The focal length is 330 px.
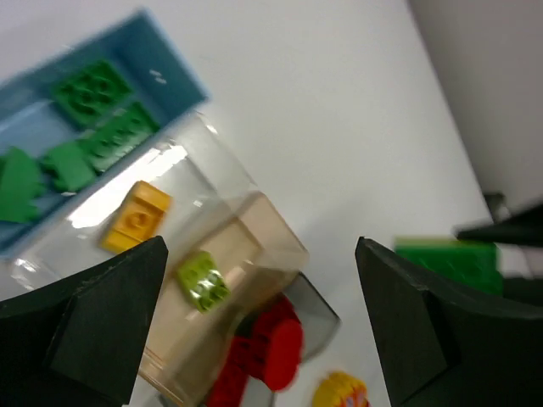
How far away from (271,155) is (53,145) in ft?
0.673

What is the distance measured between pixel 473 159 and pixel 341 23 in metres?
0.438

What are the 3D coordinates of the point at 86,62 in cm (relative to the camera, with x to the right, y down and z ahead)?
(-13.4, -10.1, 23.5)

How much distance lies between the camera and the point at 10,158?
0.681 ft

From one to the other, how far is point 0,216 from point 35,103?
8.8cm

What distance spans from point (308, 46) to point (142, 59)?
22.2 centimetres

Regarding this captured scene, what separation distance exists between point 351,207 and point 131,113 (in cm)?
28.9

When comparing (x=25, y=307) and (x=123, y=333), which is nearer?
(x=25, y=307)

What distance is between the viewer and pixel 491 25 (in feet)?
1.749

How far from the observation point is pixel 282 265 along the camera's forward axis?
0.321 metres

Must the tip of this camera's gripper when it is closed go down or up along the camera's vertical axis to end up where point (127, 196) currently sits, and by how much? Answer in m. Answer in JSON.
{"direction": "up", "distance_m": 0.025}

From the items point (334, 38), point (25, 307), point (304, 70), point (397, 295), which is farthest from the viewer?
point (334, 38)

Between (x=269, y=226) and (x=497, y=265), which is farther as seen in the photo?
(x=269, y=226)

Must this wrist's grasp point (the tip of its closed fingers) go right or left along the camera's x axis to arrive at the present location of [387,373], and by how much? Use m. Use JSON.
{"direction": "right", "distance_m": 0.045}

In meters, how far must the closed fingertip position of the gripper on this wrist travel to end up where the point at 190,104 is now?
0.163

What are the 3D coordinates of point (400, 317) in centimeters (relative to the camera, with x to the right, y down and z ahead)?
(3.8, 3.4, 9.9)

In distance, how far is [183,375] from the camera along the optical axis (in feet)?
0.923

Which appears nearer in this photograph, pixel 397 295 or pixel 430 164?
pixel 397 295

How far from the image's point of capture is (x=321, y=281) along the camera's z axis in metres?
0.406

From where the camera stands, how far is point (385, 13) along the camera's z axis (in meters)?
0.504

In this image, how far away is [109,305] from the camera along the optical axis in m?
0.100

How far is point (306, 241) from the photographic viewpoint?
1.299 ft

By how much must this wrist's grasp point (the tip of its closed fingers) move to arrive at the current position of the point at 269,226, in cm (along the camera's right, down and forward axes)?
(0.2, 0.3, 16.8)

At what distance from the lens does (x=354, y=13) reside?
1.510ft

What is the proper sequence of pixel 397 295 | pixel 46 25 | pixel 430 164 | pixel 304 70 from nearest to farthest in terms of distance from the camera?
pixel 397 295 < pixel 46 25 < pixel 304 70 < pixel 430 164

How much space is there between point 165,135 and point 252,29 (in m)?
0.199

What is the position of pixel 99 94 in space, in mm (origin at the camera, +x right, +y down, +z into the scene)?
(-132, -83, 249)
